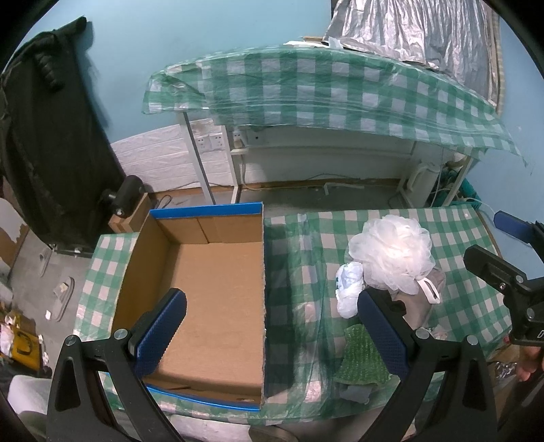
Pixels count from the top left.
Depth reading at pixel (x=119, y=244), in cm? A rough figure will do. Return JSON.
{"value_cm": 44}
Please tell me the depth of pixel (x=217, y=374) as seen from the camera. (Unit: cm) A rough figure will do. Return JSON.
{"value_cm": 27}
Compare the depth of pixel (x=158, y=342) and pixel (x=289, y=163); which is closer to the camera? Return JSON.
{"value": "pixel (x=158, y=342)"}
How far away from the viewer does pixel (x=423, y=260) sit, in cm? A rough figure will do. Return JSON.
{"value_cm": 26}
Is pixel (x=273, y=332) out past 20cm from the camera? Return JSON.
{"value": true}
How far back from the lens is pixel (x=216, y=339), in cm? A rough figure will do. Return JSON.
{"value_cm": 31}
